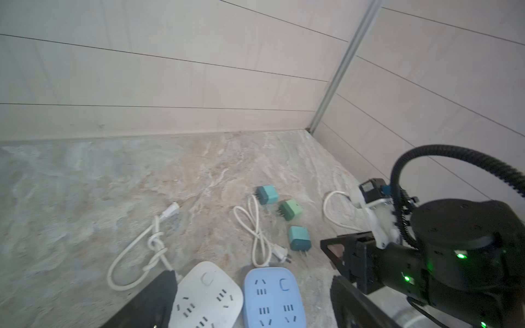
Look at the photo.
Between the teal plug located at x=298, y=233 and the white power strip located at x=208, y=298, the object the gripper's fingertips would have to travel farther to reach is the teal plug.
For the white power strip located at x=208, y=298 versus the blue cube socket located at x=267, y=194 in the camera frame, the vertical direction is down.
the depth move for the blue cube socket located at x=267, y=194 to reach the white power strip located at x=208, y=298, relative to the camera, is closer
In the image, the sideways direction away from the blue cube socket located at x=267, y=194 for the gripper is left.
